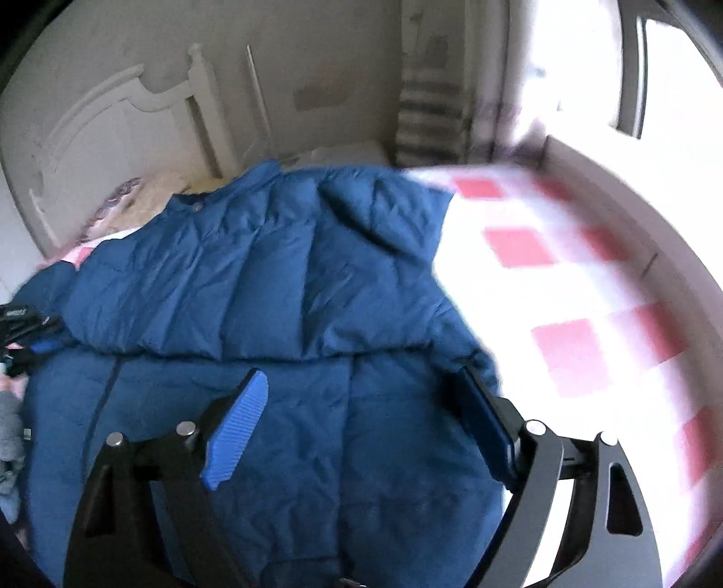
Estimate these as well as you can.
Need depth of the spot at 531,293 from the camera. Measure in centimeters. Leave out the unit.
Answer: 18.7
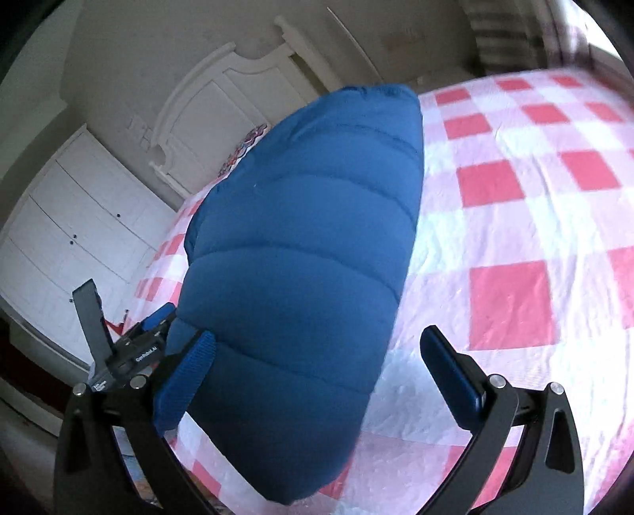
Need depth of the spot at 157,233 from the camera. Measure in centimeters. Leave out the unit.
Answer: 186.9
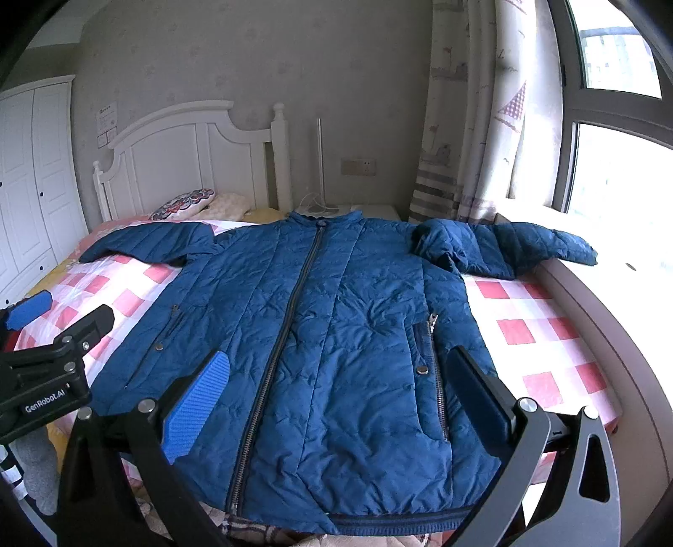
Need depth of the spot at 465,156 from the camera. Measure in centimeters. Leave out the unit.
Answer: 70.8
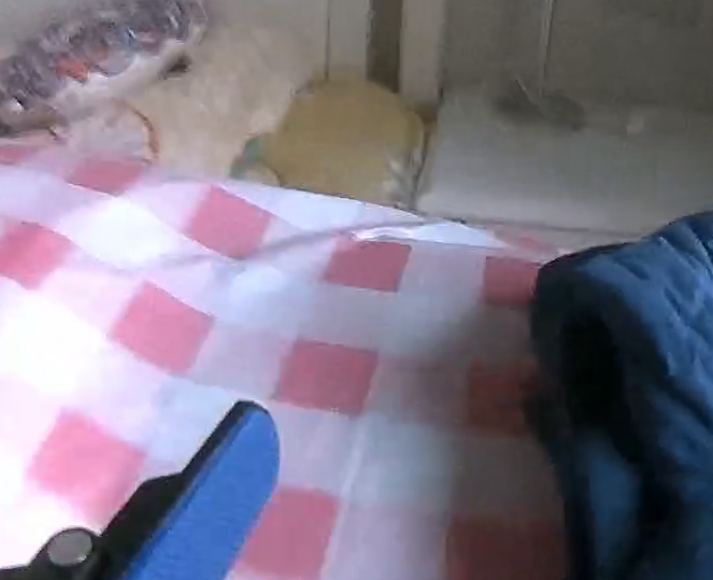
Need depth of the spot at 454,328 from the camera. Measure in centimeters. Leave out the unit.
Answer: 44.2
